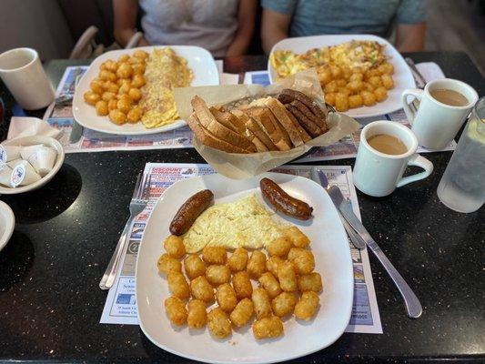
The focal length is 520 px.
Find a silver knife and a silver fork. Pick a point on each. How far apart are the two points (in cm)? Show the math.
Silver knife: at (379, 255), depth ≈ 68.4 cm
Silver fork: at (134, 212), depth ≈ 74.5 cm
Offset in the image plane ≈ 34.1 cm
Depth offset = 74.5 - 68.4 = 6.1 cm
Distance = √(offset in the image plane² + depth offset²) = √(34.1² + 6.1²) = 34.6 cm
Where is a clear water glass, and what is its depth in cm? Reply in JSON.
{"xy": [467, 166], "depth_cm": 69.5}
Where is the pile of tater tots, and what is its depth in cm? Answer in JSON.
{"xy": [237, 288], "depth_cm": 64.7}
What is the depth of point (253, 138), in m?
0.783
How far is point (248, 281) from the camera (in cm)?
65.4
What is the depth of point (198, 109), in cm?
78.8
